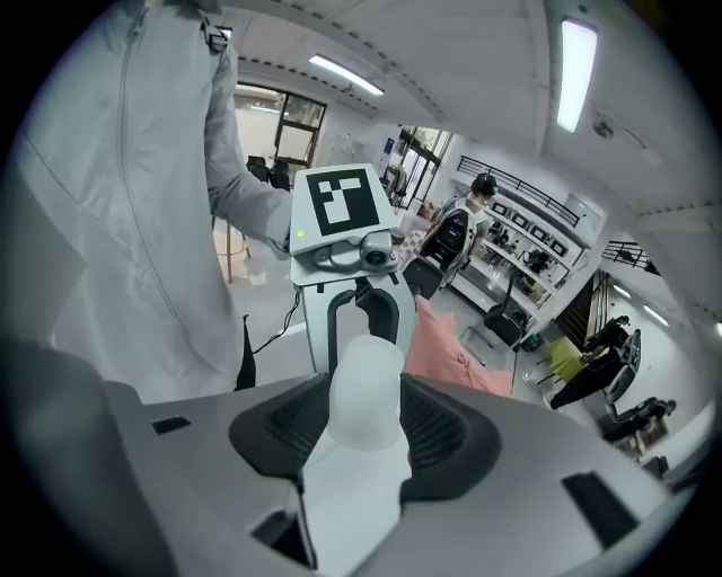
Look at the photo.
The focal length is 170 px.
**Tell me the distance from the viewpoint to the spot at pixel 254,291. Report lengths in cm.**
160.8 cm

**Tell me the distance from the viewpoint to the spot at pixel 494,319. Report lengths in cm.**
166.7 cm

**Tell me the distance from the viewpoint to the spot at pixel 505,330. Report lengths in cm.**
158.3 cm

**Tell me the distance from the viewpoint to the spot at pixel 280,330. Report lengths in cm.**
141.1 cm

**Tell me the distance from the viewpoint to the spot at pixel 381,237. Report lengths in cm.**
14.5 cm

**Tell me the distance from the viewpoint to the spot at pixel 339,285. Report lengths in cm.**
15.8 cm

